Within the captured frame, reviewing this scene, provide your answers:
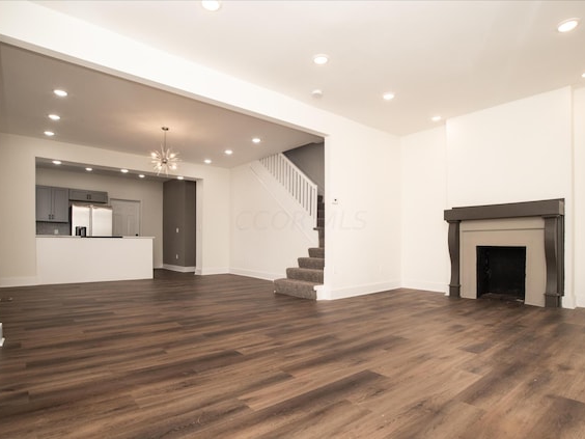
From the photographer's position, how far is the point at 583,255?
430 centimetres

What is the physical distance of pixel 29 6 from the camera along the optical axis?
2795mm

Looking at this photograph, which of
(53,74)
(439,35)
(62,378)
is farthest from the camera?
(53,74)

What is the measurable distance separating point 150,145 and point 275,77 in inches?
161

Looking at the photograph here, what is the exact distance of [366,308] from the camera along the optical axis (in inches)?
171

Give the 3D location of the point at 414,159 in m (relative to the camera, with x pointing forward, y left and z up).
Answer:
(6.19, -2.33, 1.15)

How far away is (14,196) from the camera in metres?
6.50

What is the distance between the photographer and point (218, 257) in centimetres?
899

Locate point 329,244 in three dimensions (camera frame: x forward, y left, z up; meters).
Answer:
(5.11, -0.58, -0.39)

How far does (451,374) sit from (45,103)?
19.8ft

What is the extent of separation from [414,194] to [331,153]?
6.74ft

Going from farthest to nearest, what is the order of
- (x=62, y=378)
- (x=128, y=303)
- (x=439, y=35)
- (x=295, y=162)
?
1. (x=295, y=162)
2. (x=128, y=303)
3. (x=439, y=35)
4. (x=62, y=378)

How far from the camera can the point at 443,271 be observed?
564 cm

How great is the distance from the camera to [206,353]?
8.73 ft

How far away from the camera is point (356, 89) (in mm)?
4354

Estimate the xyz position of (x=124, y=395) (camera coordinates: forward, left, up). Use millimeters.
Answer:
(1936, 972, -1026)

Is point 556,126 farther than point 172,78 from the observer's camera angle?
Yes

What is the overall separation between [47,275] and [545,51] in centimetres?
880

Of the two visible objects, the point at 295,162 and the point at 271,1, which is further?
the point at 295,162

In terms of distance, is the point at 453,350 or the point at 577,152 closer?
the point at 453,350

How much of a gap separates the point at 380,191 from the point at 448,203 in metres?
1.16

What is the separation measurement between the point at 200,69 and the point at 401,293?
14.9 feet

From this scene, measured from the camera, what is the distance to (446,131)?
5526mm
